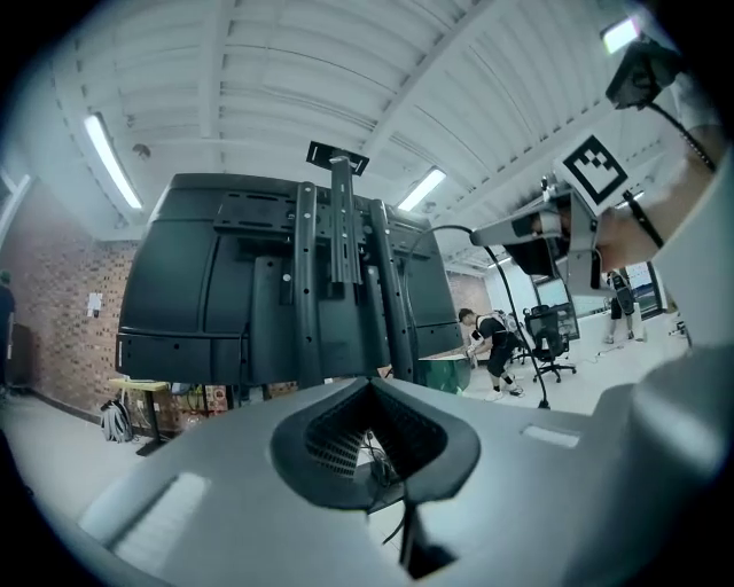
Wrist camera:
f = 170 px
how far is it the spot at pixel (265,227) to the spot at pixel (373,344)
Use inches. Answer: 15.7 inches
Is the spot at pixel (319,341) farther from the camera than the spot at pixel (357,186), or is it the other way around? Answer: The spot at pixel (357,186)
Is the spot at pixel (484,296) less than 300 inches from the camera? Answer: Yep
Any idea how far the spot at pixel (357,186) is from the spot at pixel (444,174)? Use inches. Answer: 37.8 inches
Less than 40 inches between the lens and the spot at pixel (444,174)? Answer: Nope
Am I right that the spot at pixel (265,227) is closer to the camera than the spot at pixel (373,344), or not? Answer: Yep
